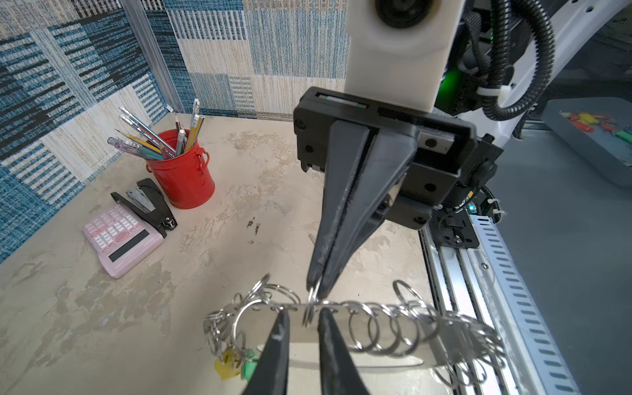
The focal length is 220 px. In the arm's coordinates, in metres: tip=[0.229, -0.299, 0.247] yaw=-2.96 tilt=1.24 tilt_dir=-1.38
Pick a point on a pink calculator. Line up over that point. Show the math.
Pink calculator: at (123, 239)
Where the gripper would land: (301, 321)
Gap right in the picture ≈ -0.315 m
Gap up in the picture ≈ 0.186 m
Picture right, in the arm's axes = (cos(yaw), sin(yaw)) = (cos(-2.96), sin(-2.96)) = (-0.984, -0.181)
Picture up, in the arm's axes = (-sin(yaw), cos(yaw)) = (0.181, -0.984)
Move = gap right × picture right + gap up × picture up = -0.315 × (-0.984, -0.181) + 0.186 × (0.181, -0.984) = (0.344, -0.126) m
Goal = tip + move = (0.229, -0.299) + (0.344, -0.126) = (0.573, -0.425) m
Distance to move = √(0.344² + (-0.126)²) = 0.366 m
Lined up before moving (within 0.02 m)? 0.366 ≥ 0.02, so no
